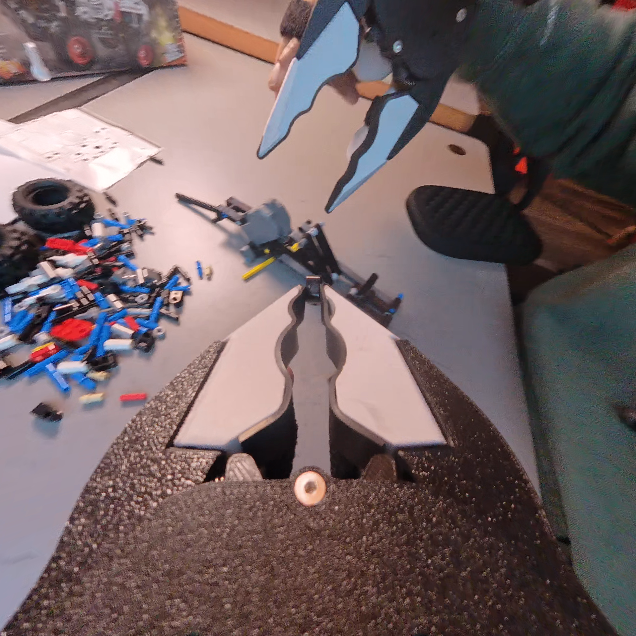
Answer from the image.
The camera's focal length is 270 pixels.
camera depth of pixel (64, 132) = 0.305 m
d_depth(pixel (373, 190), pixel (372, 321)) = 0.271 m
real distance pixel (557, 171) to pixel (504, 434) = 0.308 m
Distance (pixel (64, 132), pixel (502, 177)) = 1.193 m
camera depth of pixel (439, 377) = 0.082 m
pixel (504, 434) z-depth = 0.226 m
distance camera to pixel (502, 177) = 0.966 m
pixel (373, 190) ↔ pixel (439, 377) distance = 0.358 m
